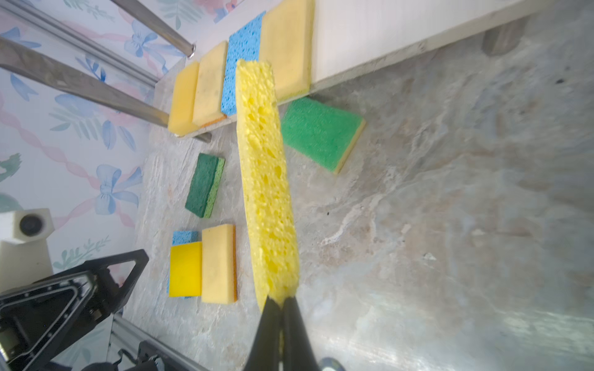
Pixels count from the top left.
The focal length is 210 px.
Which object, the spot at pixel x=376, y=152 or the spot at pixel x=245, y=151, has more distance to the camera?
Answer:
spot at pixel x=376, y=152
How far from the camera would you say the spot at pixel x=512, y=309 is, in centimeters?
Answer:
16.2
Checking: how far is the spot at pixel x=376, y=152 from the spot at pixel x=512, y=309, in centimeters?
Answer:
16.5
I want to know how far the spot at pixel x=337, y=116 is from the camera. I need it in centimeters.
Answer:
26.0
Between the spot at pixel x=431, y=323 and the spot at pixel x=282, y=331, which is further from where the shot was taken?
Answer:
spot at pixel x=431, y=323
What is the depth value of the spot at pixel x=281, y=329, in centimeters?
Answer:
7.1
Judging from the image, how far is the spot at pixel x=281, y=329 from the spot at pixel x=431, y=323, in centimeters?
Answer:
19.3
